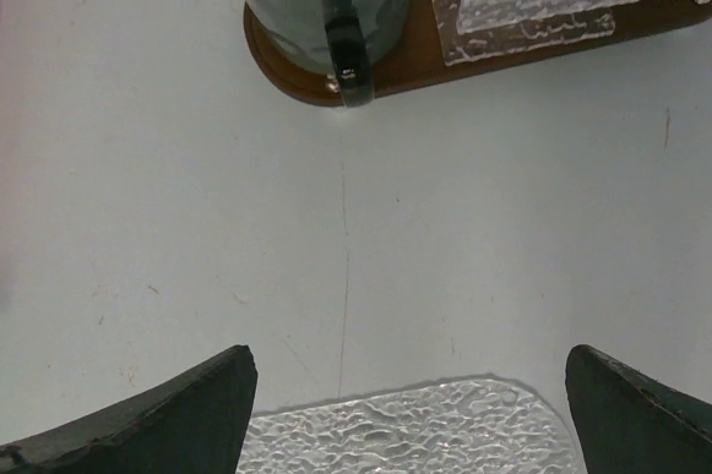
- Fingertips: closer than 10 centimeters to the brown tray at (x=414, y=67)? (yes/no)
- No.
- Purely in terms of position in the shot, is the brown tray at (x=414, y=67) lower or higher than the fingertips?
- Higher.
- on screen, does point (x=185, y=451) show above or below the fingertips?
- Below.
